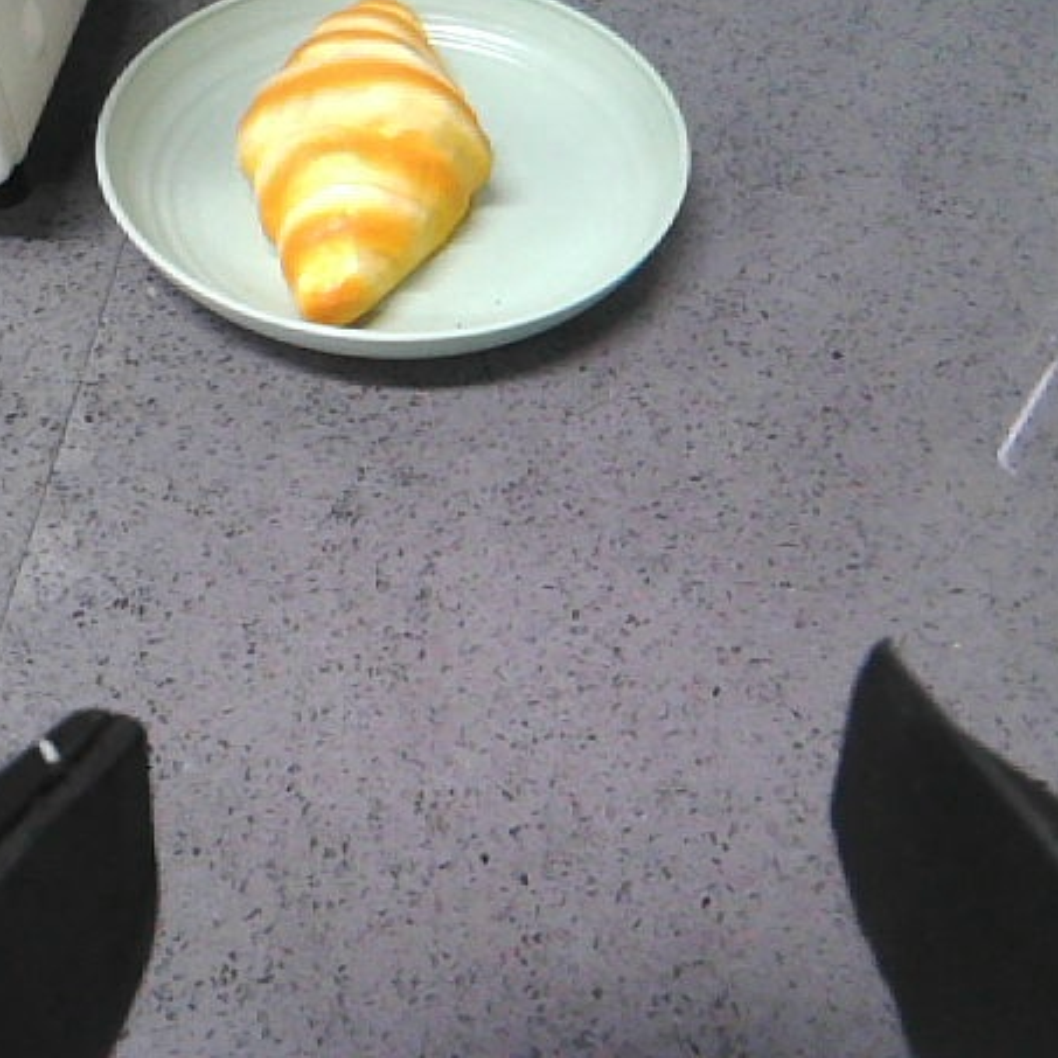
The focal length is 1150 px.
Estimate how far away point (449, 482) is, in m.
0.335
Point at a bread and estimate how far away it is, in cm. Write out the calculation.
Location: (365, 152)
Edges: (294, 53), (418, 265)
Size in the image = √((418 - 294)² + (265 - 53)²) = 246 px
Real size ≈ 8.3 cm
Distance from the camera = focal length × real size / size in the image = 1150 × 8.3 / 246 = 38.8 cm
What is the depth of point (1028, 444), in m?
0.351
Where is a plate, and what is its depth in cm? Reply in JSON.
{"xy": [582, 122], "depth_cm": 42.3}
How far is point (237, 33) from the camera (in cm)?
43.2
